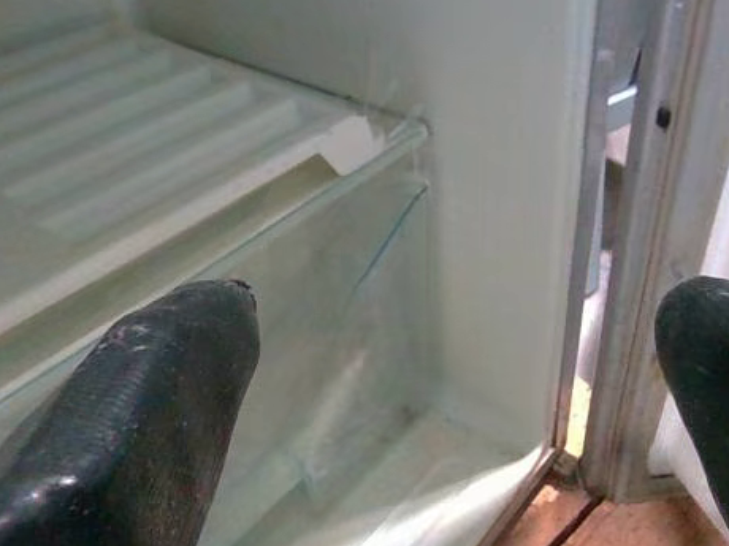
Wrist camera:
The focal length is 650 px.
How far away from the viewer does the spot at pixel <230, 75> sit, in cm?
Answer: 31.6 centimeters
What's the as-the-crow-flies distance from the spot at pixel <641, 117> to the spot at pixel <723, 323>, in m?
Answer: 0.198 meters
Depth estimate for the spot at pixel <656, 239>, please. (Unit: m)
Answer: 0.281 meters
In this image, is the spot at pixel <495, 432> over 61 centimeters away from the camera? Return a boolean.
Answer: False
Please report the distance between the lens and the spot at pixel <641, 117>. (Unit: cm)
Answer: 25.4 centimeters
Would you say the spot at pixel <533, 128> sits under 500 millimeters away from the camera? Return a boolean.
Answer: True
